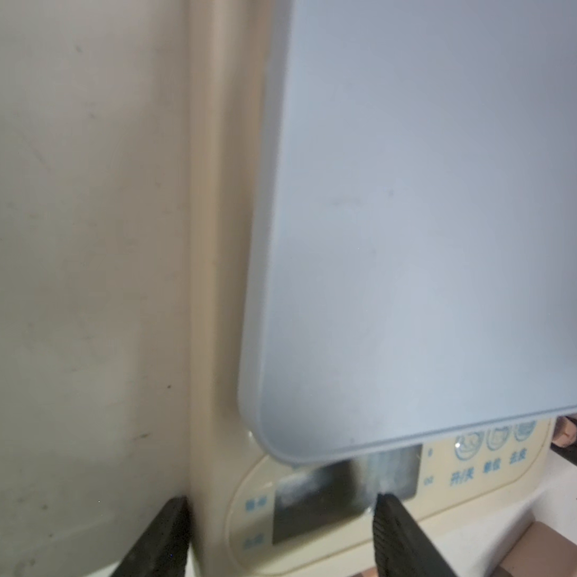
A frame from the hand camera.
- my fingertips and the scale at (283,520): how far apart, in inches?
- 0.3 inches
